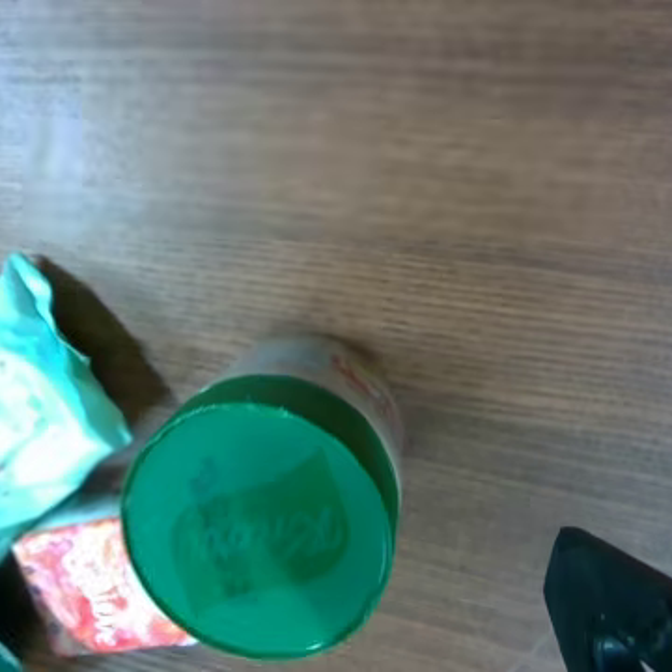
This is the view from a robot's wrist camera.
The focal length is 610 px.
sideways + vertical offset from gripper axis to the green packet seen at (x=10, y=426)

The alignment correction needed for the green packet seen at (x=10, y=426) in the end effector's frame is 9.0 centimeters to the left and 5.1 centimeters down.

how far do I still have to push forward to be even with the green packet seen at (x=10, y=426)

11.3 centimeters forward.

